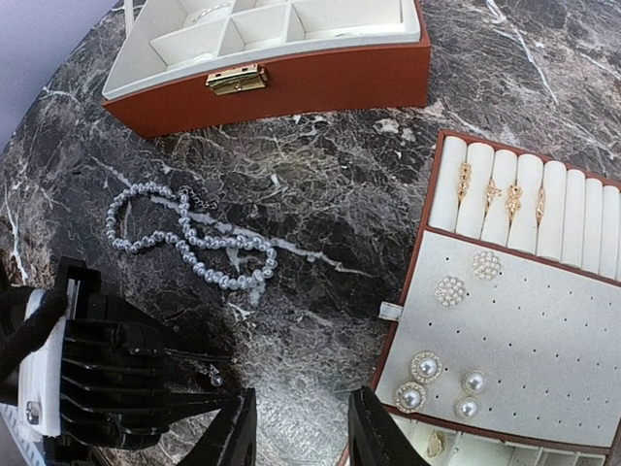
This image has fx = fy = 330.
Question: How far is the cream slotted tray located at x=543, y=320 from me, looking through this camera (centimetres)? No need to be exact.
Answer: 13 centimetres

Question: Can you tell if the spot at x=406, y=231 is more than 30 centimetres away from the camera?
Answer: no

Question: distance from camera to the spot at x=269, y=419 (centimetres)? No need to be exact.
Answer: 18 centimetres

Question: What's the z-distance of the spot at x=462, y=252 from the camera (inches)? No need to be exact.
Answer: 6 inches

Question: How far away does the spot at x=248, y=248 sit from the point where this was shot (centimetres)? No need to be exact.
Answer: 20 centimetres

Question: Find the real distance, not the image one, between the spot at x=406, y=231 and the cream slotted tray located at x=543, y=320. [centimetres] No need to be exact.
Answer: 9 centimetres

